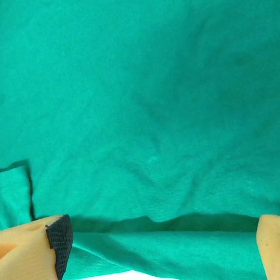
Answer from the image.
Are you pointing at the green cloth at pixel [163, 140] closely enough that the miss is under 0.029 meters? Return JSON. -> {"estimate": true}
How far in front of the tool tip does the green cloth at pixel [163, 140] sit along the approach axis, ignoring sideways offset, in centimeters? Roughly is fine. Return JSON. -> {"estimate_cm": 10}
